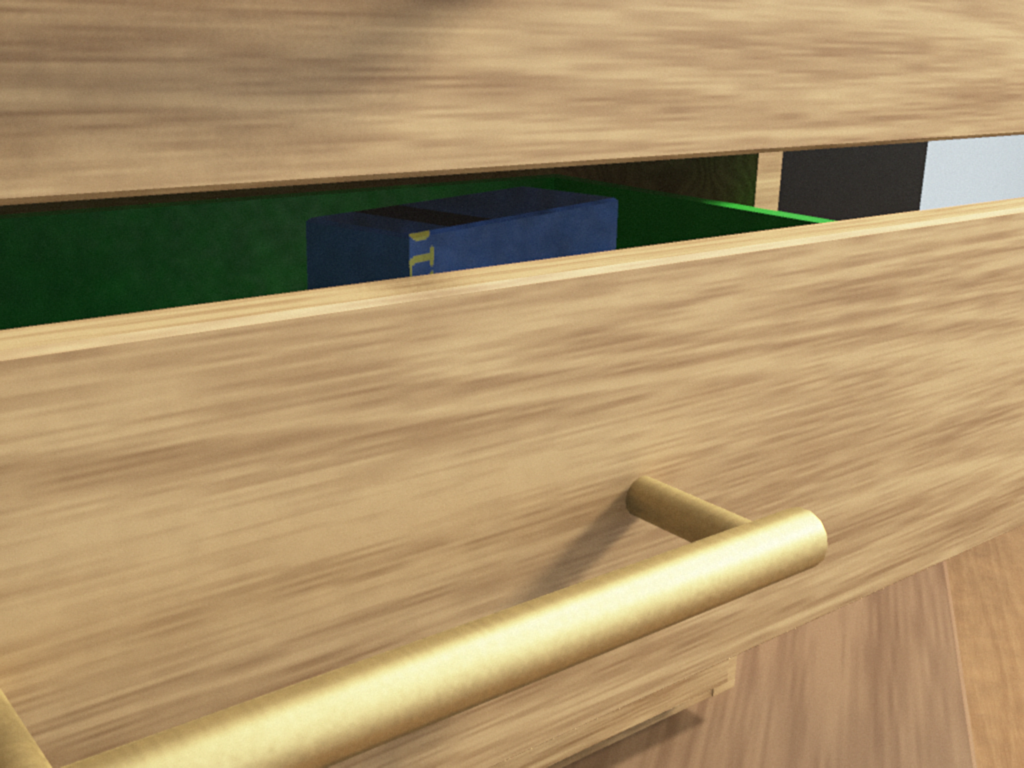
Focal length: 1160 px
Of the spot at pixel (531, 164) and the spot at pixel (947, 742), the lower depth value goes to the spot at pixel (531, 164).
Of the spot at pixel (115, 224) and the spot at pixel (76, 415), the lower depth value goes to the spot at pixel (76, 415).
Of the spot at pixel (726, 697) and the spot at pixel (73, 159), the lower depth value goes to the spot at pixel (73, 159).
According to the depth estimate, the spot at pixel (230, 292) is 38 cm from the camera.
